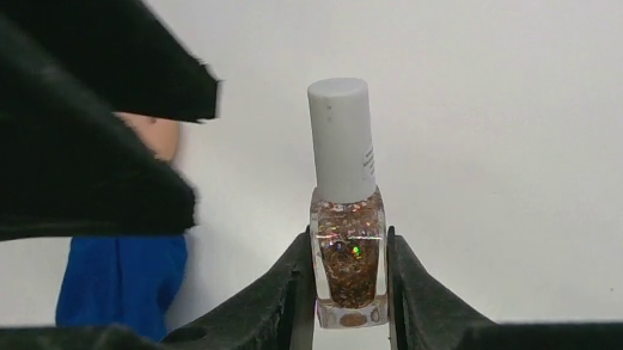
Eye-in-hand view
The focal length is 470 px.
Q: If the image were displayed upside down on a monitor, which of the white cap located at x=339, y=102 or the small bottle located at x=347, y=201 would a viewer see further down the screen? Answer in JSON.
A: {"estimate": "the white cap"}
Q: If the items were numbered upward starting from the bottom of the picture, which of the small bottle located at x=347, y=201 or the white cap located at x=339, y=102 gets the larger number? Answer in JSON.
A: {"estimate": "the white cap"}
